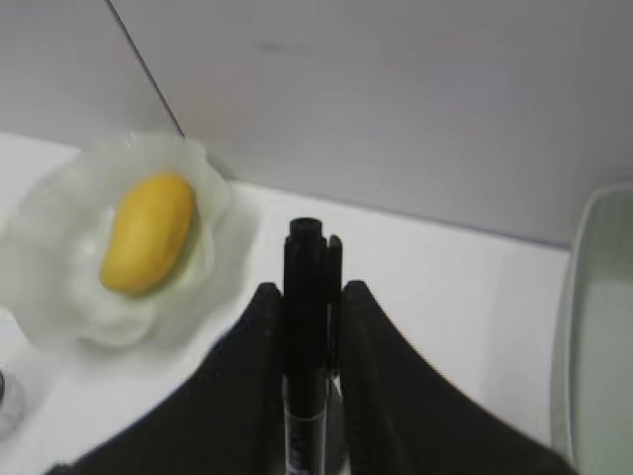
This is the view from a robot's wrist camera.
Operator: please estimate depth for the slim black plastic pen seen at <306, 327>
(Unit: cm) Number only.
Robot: 11.0
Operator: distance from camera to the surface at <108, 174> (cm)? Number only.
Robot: 51.4
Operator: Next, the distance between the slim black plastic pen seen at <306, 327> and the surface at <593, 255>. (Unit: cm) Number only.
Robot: 33.5
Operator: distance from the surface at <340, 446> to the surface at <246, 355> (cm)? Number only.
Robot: 27.3
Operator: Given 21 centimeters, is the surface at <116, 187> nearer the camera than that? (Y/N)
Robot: N
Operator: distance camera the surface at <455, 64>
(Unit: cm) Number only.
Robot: 28.9
